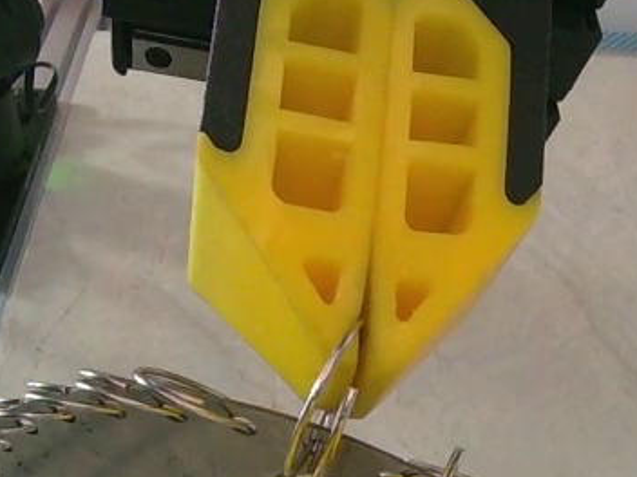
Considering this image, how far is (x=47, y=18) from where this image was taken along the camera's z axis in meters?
0.676

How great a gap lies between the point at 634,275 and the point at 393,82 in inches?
16.79

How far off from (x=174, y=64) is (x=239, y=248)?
0.076 metres

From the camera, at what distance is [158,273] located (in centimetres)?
43.8

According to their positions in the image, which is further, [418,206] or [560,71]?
[560,71]

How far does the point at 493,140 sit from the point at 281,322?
41mm

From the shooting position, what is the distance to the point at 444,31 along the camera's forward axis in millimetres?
111

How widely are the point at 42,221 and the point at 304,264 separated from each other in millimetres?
412

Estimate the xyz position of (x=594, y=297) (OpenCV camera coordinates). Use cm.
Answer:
(18.0, 3.8, 45.7)

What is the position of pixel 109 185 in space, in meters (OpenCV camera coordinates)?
(-0.145, -0.037, 0.499)

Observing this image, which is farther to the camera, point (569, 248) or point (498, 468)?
point (569, 248)

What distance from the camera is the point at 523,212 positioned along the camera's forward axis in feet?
0.338

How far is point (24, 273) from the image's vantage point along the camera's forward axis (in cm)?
42.9

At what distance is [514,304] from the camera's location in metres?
0.447

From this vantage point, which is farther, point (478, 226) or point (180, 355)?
point (180, 355)

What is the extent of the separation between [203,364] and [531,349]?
191 mm

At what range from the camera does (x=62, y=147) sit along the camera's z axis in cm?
52.7

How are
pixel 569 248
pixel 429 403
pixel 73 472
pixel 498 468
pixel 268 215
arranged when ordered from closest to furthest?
pixel 268 215, pixel 73 472, pixel 498 468, pixel 429 403, pixel 569 248

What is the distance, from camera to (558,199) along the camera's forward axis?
0.534 metres

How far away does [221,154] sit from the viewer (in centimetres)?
9.6

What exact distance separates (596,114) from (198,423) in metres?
0.597

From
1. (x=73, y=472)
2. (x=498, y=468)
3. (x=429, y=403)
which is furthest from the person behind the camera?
(x=429, y=403)

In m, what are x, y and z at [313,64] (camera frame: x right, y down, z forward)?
(-0.001, -0.025, 0.103)
